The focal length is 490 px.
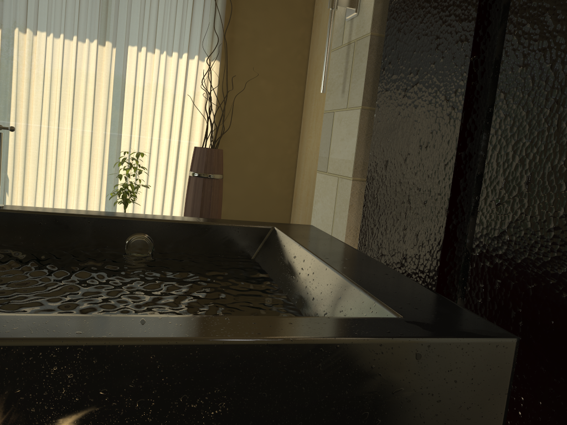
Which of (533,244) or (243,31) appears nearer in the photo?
(533,244)

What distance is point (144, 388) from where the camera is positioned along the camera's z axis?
66 centimetres

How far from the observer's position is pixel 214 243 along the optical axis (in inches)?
64.9

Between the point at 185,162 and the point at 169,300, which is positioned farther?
the point at 185,162

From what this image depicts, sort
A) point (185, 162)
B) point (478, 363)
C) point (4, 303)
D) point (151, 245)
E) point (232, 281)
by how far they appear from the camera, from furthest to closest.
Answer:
point (185, 162), point (151, 245), point (232, 281), point (4, 303), point (478, 363)

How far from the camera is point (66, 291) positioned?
1.15 metres

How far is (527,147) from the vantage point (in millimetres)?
1203

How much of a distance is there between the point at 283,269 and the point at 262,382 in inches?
28.3

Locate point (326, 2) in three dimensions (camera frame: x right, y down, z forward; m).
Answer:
(0.32, -1.49, 3.61)

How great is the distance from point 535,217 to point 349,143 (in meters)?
1.13

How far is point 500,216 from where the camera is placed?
127 cm

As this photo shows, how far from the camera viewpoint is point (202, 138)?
373 centimetres

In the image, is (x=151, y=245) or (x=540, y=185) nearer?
(x=540, y=185)

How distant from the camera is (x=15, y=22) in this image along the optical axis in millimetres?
3297

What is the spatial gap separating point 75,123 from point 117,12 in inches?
32.8

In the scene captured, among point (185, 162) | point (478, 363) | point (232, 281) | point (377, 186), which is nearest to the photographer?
point (478, 363)

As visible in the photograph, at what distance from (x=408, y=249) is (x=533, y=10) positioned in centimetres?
82

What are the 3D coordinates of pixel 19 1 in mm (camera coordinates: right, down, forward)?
(-1768, -1366, 3290)

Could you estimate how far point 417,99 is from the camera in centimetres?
171

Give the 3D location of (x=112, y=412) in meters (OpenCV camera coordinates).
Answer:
(-0.23, 0.28, 0.65)

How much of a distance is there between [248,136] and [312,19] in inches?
41.5

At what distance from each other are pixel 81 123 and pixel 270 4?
167 centimetres

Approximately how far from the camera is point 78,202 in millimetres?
3559
